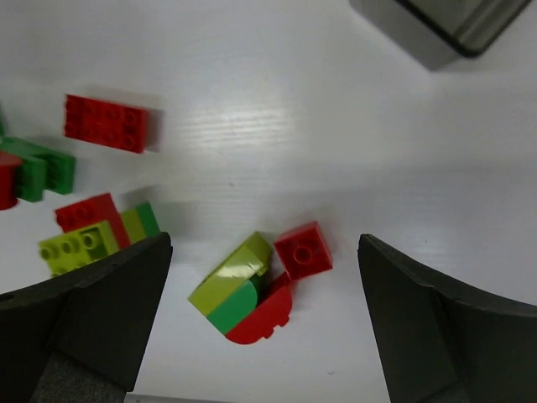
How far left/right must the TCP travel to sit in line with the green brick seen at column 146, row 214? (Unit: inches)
3.8 in to the left
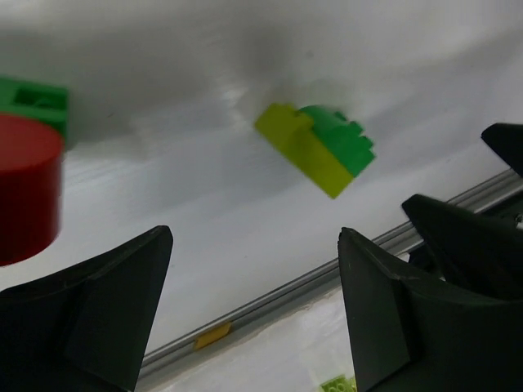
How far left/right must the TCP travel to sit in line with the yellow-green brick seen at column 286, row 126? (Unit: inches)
0.7 in to the right
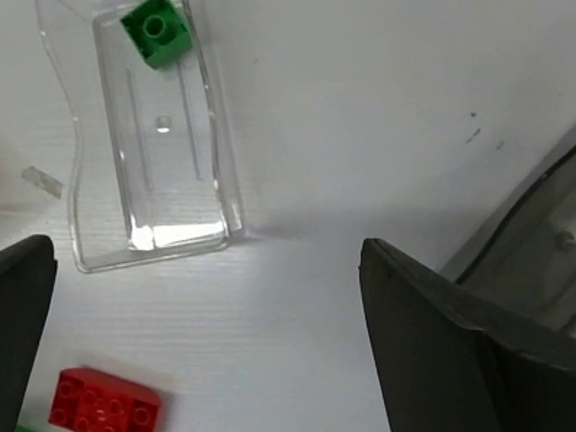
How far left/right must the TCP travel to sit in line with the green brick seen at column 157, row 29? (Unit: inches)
1.4 in to the left
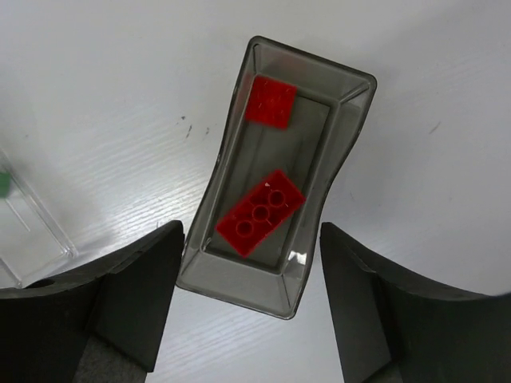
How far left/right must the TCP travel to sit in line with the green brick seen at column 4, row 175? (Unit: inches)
7.9 in to the left
